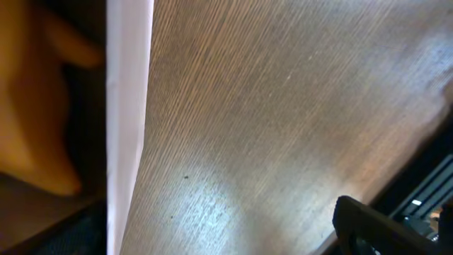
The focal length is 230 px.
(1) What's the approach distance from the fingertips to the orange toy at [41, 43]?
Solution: 4.3 centimeters
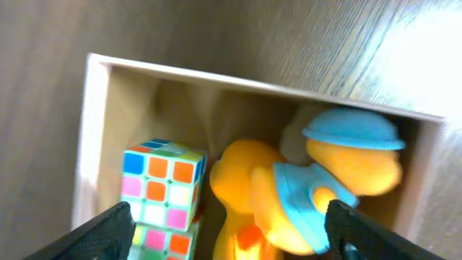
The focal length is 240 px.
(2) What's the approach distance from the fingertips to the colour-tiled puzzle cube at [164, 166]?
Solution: 7.5 centimeters
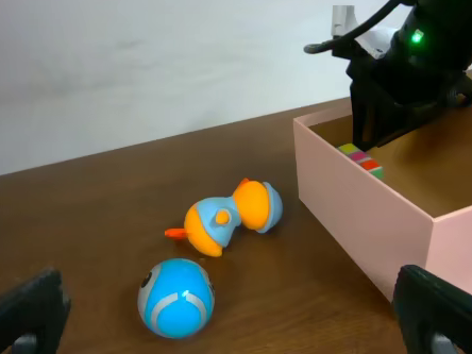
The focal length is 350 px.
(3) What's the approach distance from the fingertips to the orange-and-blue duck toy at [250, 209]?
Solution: 22.0 centimeters
